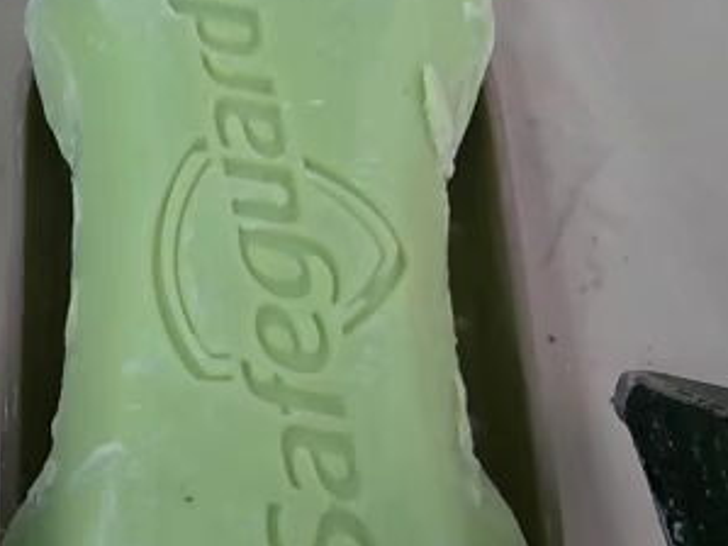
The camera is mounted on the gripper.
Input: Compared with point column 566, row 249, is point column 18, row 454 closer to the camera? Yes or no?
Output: Yes.
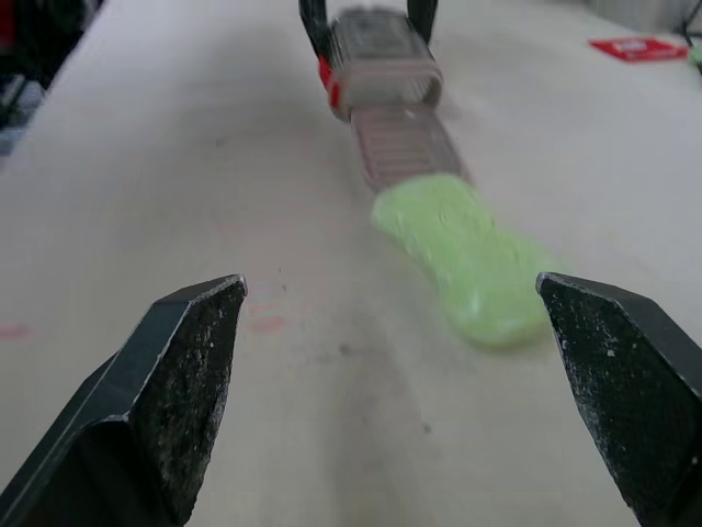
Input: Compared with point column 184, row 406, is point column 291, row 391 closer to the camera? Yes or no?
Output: No.
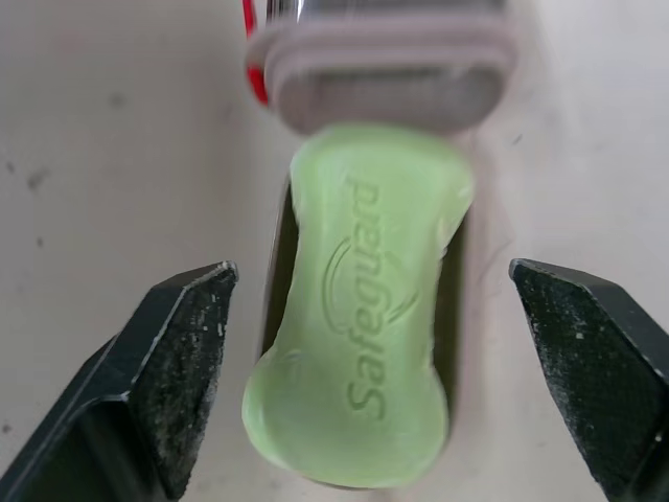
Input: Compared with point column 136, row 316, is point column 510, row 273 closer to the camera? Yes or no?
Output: No.
